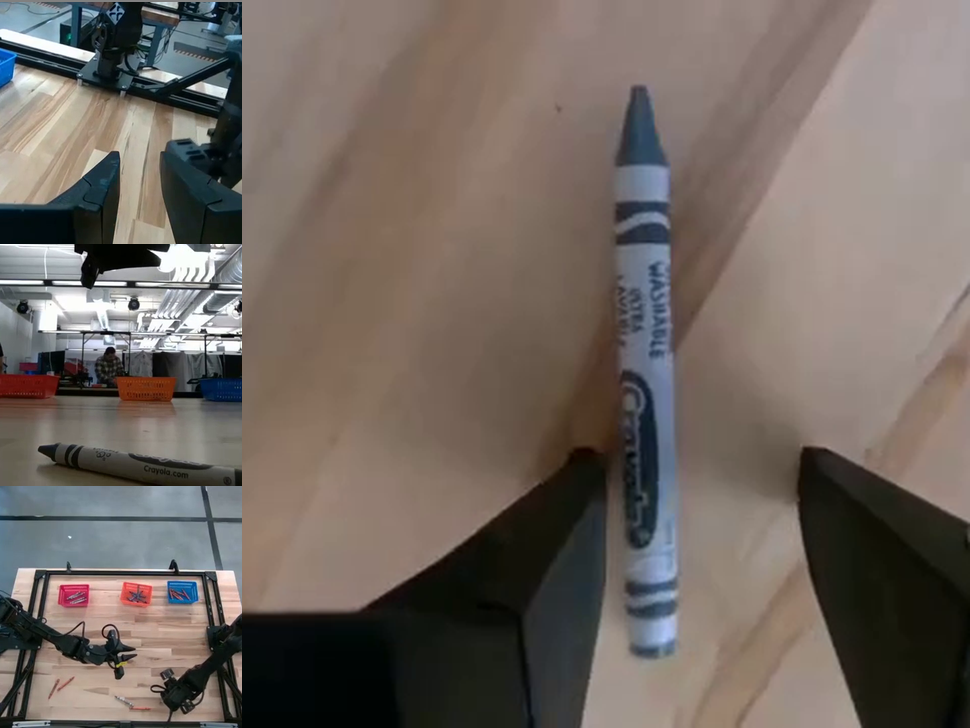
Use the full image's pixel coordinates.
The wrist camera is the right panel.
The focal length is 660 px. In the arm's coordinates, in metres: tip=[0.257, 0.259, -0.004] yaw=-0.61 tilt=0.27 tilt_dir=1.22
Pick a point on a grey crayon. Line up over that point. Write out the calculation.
Grey crayon: at (639, 365)
Spot straight below the gripper: (716, 468)
Offset right in the picture ~ -0.012 m
Offset up in the picture ~ 0.019 m
Picture right, in the arm's axes = (cos(yaw), sin(yaw)) = (cos(-0.61), sin(-0.61)) = (0.820, -0.573)
Picture up, in the arm's axes = (-sin(yaw), cos(yaw)) = (0.573, 0.820)
Move = offset right * picture right + offset up * picture up = -0.012 * (0.820, -0.573) + 0.019 * (0.573, 0.820) = (0.001, 0.022) m
Goal = tip + move = (0.257, 0.259) + (0.001, 0.022) = (0.258, 0.281) m
Distance to move = sqrt(0.001**2 + 0.022**2) = 0.022 m
Lined up to begin with (within 0.02 m)? 0.022 >= 0.02, so no
